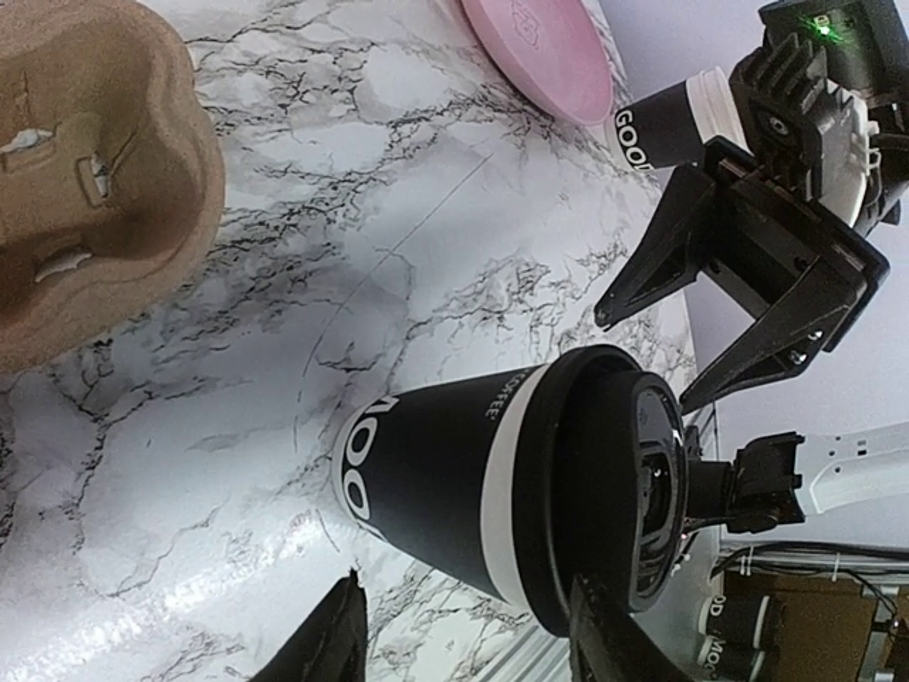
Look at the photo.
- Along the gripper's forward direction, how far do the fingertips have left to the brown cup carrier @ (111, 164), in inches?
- About 3.0 inches, forward only.
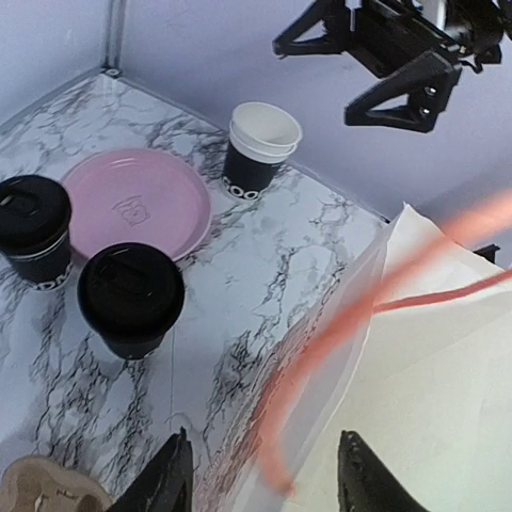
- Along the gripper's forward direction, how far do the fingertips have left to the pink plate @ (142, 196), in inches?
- About 15.3 inches, forward only.
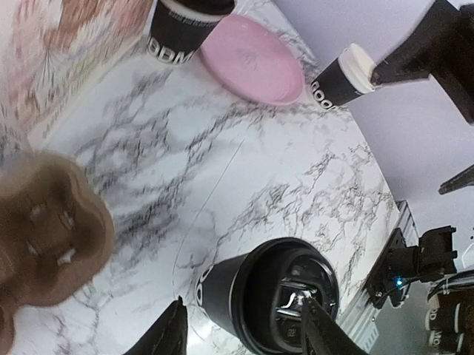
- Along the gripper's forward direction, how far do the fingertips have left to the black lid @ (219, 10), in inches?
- About 8.1 inches, forward only.
